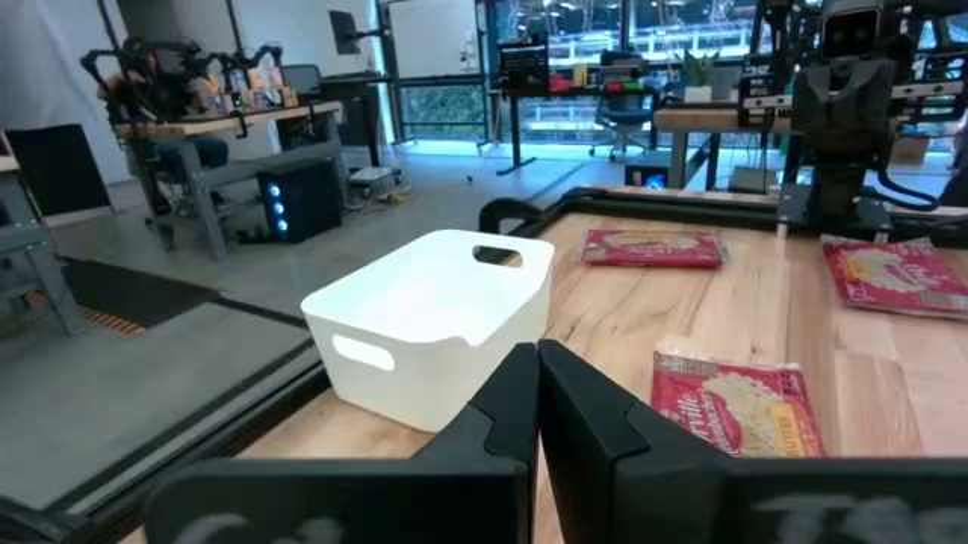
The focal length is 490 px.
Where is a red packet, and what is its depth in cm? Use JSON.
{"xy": [629, 248], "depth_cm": 62.8}
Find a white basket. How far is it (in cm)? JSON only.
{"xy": [418, 324], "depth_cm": 48.8}
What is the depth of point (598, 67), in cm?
408.1
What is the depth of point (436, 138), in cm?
534.3
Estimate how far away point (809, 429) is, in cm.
32.6
